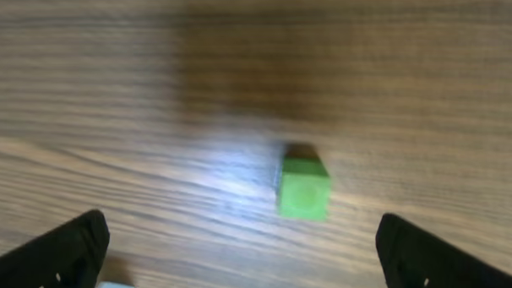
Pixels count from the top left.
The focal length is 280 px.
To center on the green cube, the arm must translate right.
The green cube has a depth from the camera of 154 mm.
